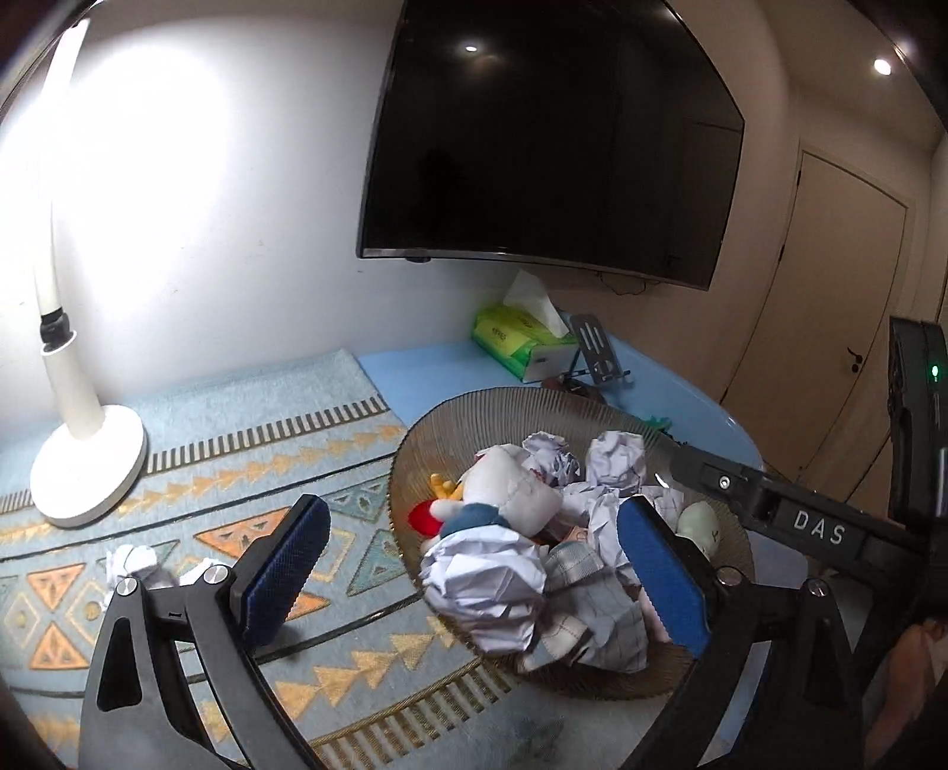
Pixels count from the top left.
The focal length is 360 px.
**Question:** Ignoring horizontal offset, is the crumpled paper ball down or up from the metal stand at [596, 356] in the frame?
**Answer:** down

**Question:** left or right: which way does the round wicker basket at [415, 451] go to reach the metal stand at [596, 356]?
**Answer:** right

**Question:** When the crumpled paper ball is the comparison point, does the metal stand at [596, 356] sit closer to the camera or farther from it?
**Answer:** farther

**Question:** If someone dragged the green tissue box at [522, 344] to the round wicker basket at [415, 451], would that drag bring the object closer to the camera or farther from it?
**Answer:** closer

